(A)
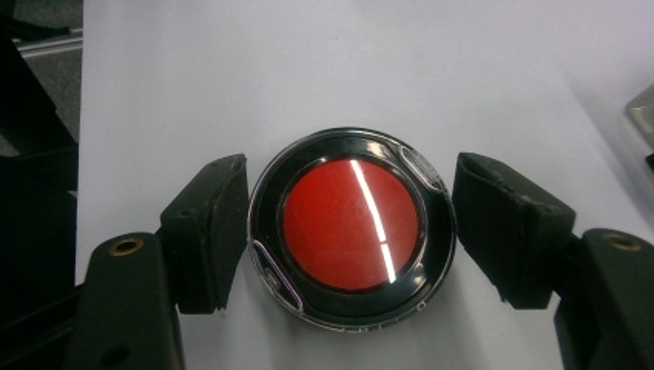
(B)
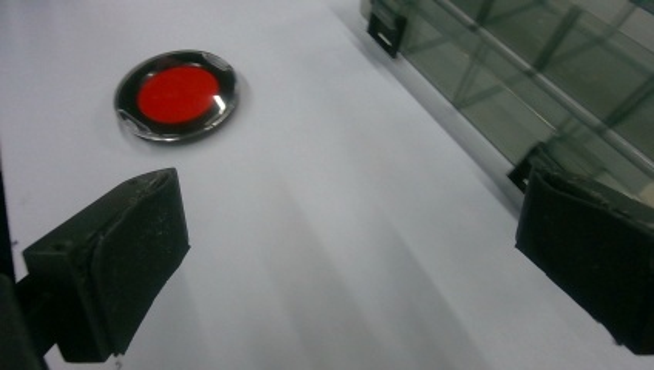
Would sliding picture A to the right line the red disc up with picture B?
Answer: no
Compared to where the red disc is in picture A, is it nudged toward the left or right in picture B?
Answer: left
